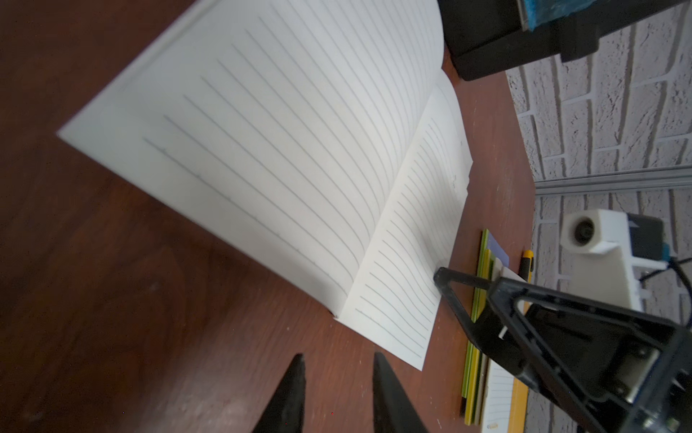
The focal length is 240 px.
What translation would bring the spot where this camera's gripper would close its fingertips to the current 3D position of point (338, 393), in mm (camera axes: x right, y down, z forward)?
(-2, 53, 61)

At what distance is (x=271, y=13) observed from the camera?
0.111m

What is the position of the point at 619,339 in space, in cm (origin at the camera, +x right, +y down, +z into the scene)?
(15.9, 6.2, 13.8)

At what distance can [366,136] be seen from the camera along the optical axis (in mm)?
146

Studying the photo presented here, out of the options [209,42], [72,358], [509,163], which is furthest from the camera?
[509,163]

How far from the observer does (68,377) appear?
0.247 ft

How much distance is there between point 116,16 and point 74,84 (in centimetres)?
2.7

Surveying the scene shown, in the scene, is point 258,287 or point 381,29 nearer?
point 258,287

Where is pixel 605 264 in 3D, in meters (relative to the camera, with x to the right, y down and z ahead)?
(0.199, 0.029, 0.182)

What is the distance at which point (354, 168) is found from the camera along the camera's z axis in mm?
142

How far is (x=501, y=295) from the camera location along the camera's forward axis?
0.474ft

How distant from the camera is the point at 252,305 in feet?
0.381

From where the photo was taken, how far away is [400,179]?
192 millimetres

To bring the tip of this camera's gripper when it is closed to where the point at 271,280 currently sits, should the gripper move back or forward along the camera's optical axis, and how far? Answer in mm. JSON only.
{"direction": "forward", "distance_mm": 27}

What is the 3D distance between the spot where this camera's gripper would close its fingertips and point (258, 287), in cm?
5.1

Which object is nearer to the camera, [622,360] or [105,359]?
[105,359]

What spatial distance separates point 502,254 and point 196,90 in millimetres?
480

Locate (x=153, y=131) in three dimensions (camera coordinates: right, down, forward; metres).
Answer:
(-0.068, -0.031, 0.088)

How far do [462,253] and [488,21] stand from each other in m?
0.226

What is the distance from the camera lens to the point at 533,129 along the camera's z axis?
1.930 ft

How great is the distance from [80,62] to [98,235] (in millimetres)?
52

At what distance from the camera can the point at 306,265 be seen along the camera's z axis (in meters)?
0.129

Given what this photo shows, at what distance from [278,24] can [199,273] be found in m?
0.110

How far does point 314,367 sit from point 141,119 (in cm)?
13.8

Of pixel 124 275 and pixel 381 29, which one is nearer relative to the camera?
pixel 124 275

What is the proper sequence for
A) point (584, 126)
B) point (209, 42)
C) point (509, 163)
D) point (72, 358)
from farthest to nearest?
point (584, 126)
point (509, 163)
point (209, 42)
point (72, 358)

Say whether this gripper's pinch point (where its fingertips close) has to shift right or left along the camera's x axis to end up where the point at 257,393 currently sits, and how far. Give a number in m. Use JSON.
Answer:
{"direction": "left", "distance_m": 0.041}
